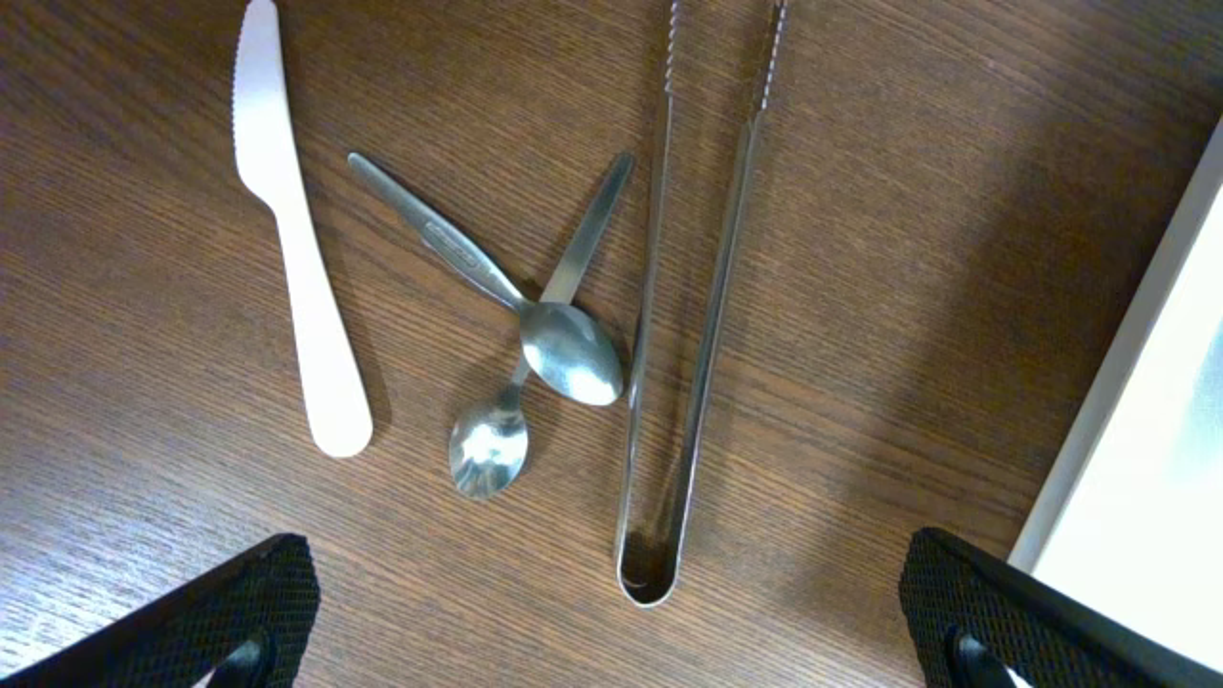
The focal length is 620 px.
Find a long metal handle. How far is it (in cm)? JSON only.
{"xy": [444, 237], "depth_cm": 22.9}
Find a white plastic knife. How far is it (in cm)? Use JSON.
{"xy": [333, 390], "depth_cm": 22.4}
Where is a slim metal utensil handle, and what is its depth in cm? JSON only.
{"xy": [646, 593], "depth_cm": 23.0}
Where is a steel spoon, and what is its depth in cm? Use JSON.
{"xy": [490, 427], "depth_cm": 22.7}
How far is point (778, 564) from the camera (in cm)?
23.3
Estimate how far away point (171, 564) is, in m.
0.224
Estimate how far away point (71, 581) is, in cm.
22.3
